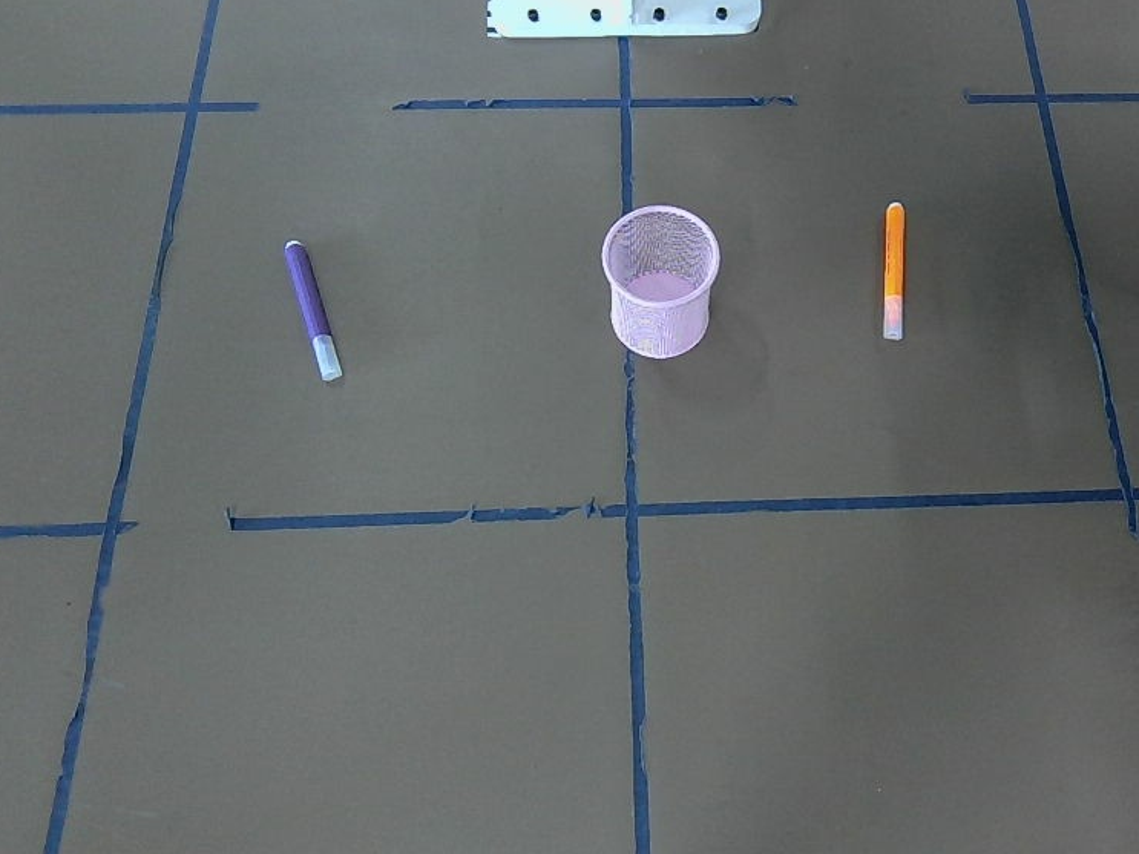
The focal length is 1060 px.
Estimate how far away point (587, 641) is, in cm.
79.1
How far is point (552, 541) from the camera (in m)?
0.821
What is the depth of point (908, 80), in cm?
101.9
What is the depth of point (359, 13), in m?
1.025
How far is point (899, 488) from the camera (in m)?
0.851
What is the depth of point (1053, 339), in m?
0.917
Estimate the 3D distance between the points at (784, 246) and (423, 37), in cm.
40.7
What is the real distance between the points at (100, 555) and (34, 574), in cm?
4.6
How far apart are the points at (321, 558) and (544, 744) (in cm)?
22.4
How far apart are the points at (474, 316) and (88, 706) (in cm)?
40.3
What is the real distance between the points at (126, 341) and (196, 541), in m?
0.193
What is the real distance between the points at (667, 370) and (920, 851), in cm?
41.1
